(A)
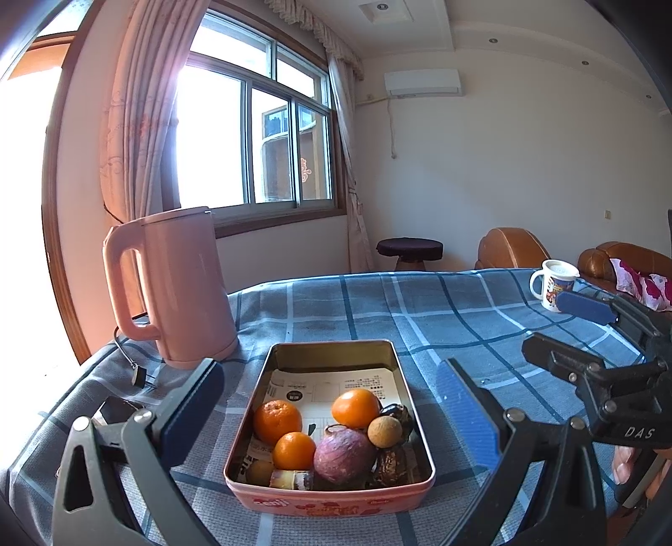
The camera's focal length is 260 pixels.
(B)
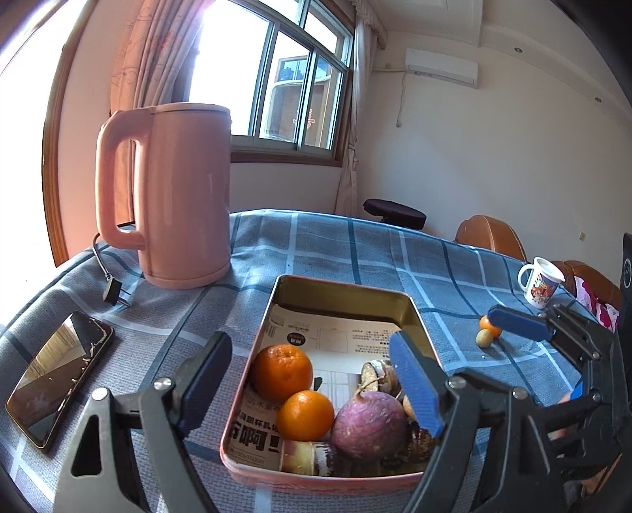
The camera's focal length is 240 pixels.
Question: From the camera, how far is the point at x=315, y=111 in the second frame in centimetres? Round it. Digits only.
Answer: 179

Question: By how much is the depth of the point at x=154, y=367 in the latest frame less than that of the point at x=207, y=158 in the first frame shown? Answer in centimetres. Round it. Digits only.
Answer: 98

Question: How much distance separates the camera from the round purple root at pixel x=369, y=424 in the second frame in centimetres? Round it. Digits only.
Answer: 11

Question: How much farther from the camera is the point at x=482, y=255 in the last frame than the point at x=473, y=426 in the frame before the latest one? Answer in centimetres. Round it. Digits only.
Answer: 38

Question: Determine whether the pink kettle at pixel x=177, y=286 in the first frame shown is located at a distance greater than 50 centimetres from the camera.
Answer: No.

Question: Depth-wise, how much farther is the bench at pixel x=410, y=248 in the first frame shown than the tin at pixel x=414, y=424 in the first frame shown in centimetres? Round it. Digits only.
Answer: 187

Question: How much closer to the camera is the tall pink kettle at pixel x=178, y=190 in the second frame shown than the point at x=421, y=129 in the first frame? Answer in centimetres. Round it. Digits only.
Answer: 187

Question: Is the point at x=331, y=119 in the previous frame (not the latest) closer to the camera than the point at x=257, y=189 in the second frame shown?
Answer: No.

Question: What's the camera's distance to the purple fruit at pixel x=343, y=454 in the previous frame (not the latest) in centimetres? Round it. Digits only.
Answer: 15

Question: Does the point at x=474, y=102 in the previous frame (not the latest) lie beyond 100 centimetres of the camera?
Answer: Yes.

